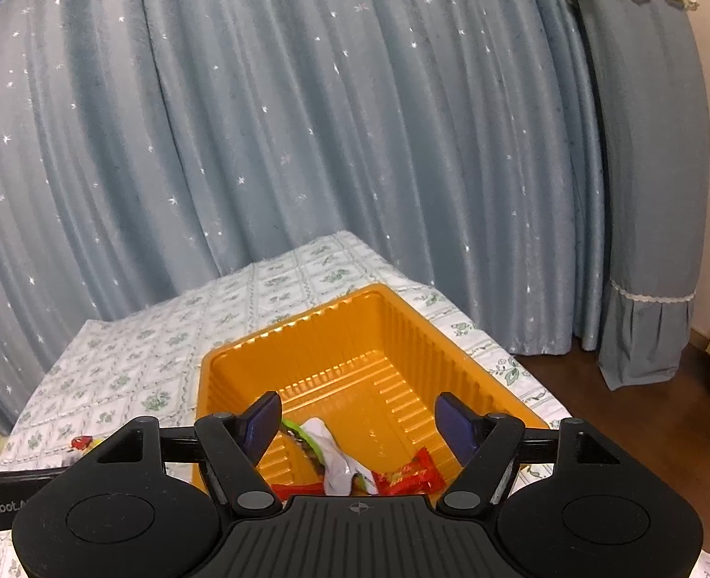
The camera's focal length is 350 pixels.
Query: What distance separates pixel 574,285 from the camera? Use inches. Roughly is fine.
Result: About 45 in
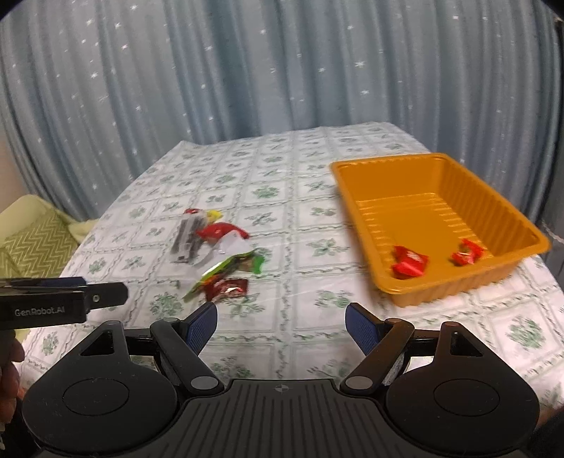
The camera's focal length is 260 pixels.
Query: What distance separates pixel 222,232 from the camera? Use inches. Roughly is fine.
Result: About 14 in
